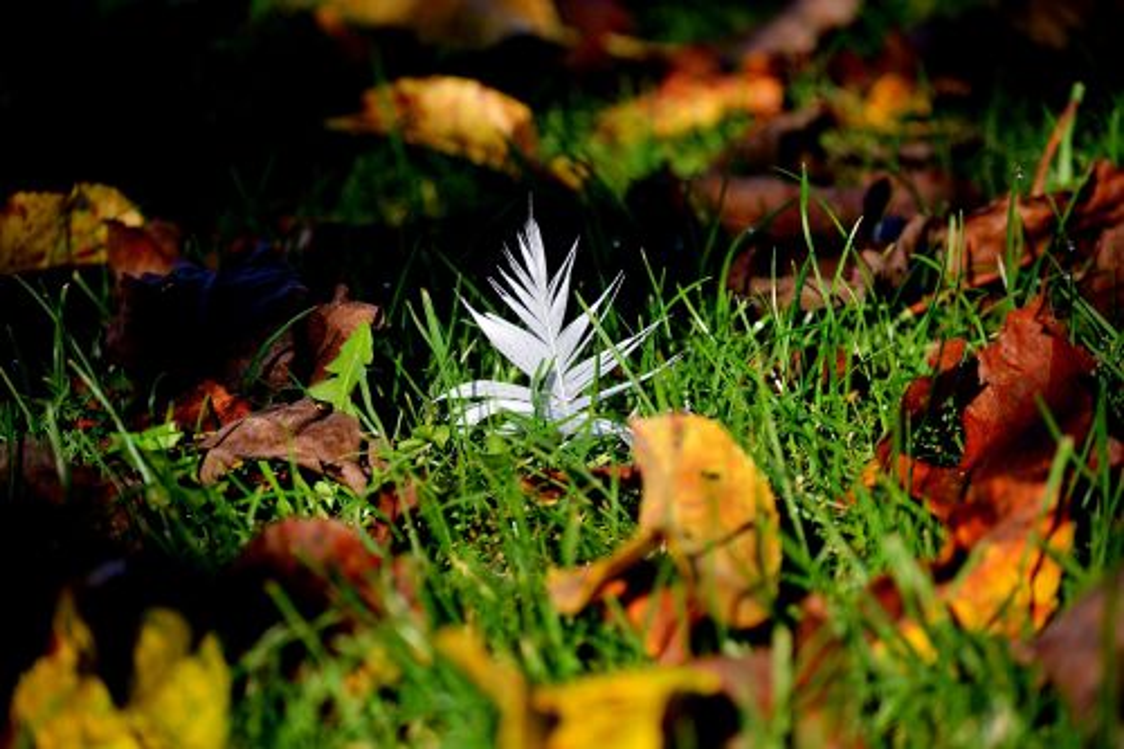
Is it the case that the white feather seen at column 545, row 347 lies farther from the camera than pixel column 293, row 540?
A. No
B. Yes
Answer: B
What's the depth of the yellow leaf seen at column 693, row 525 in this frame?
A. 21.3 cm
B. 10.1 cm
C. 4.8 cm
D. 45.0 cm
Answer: D
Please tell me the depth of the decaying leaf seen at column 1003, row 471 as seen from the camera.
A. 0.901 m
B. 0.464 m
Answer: B
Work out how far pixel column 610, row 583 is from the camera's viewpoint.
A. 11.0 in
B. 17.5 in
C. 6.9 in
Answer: B
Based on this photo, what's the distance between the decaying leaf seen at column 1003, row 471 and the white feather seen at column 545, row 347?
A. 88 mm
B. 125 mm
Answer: B
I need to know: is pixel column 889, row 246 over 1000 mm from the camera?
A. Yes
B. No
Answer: B
